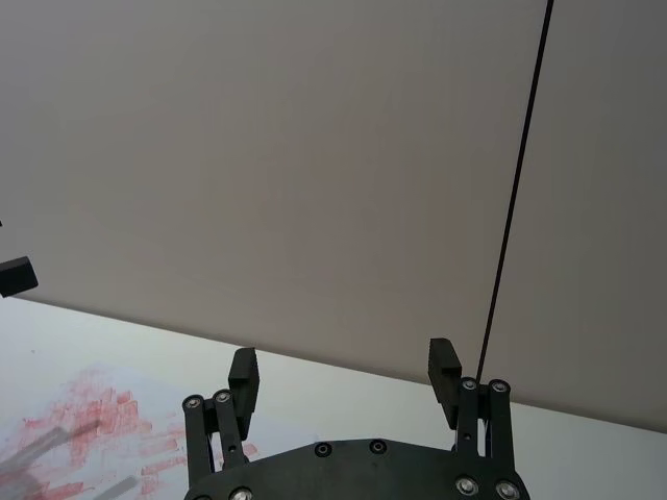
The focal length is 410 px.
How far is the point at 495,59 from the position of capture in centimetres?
31.5

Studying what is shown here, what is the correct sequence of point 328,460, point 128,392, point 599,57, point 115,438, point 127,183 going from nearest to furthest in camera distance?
1. point 328,460
2. point 599,57
3. point 115,438
4. point 128,392
5. point 127,183

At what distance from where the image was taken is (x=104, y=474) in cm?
34.6

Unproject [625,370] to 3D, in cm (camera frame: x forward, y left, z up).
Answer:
(38.3, -27.8, -11.3)

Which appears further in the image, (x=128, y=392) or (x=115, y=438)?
(x=128, y=392)

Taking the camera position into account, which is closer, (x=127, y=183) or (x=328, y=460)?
(x=328, y=460)

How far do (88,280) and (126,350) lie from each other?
0.149 m

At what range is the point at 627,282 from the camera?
0.349 meters

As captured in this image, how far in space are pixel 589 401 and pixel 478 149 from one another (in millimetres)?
282

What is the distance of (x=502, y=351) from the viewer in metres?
0.422

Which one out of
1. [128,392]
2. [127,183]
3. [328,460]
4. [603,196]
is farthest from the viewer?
[127,183]

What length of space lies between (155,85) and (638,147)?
0.447 metres

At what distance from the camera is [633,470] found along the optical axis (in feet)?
1.190

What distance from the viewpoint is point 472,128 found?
0.341m

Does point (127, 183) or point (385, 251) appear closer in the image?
point (385, 251)

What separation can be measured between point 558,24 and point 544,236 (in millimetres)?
166

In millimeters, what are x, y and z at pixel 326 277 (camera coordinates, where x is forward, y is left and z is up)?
(461, 5, -30)

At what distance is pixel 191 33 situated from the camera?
39.4cm

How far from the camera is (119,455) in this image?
364 millimetres

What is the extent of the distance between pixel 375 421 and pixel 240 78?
0.365m

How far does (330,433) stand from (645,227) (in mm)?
328

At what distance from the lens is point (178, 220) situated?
1.653 ft

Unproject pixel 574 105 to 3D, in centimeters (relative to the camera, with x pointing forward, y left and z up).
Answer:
(30.8, -18.4, 11.0)
